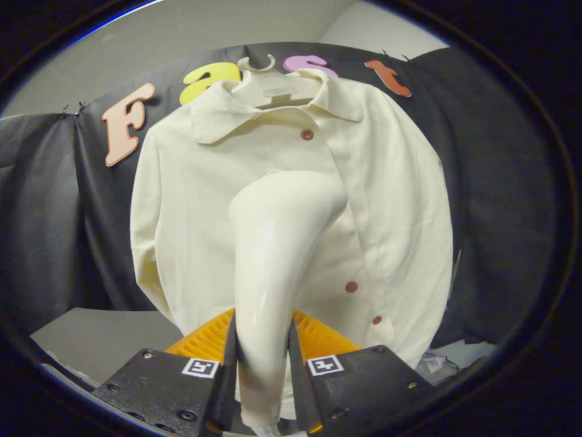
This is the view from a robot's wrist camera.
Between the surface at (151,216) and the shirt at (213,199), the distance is 92 mm.
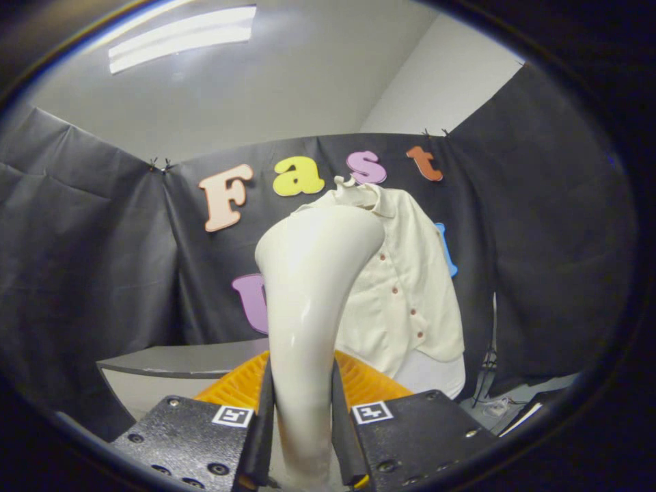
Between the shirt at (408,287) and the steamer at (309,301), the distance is 484 mm.
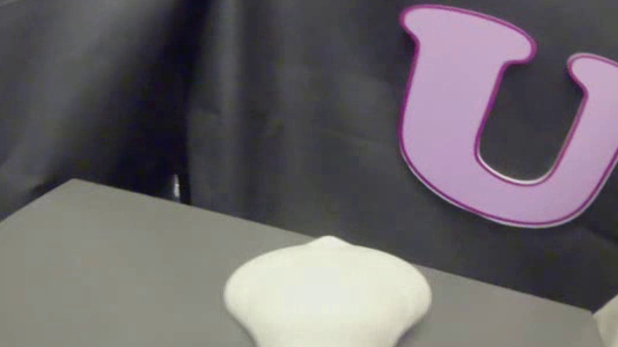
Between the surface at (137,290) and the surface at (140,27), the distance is 453 mm.
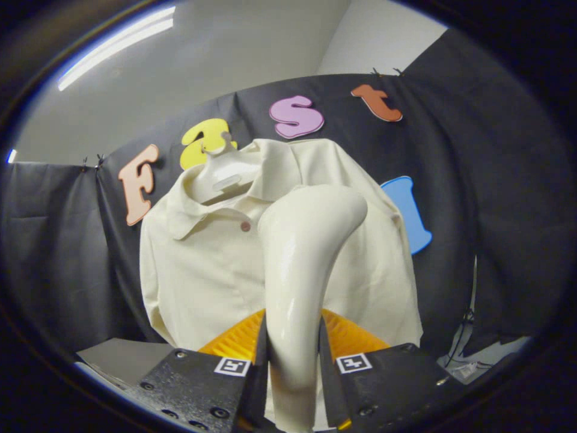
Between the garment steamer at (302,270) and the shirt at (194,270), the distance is 180 mm.
